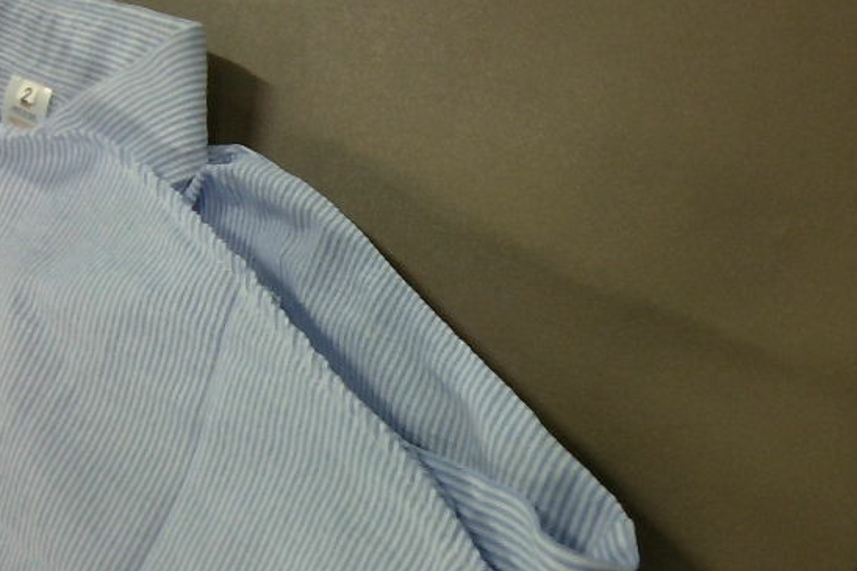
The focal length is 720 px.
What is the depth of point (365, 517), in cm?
18.3
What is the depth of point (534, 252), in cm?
20.5
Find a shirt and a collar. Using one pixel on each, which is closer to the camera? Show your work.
Shirt: pixel (265, 487), depth ≈ 20.1 cm
Collar: pixel (122, 66), depth ≈ 25.4 cm
Comparison: 20.1 < 25.4
Answer: shirt
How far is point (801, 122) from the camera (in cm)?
18.5
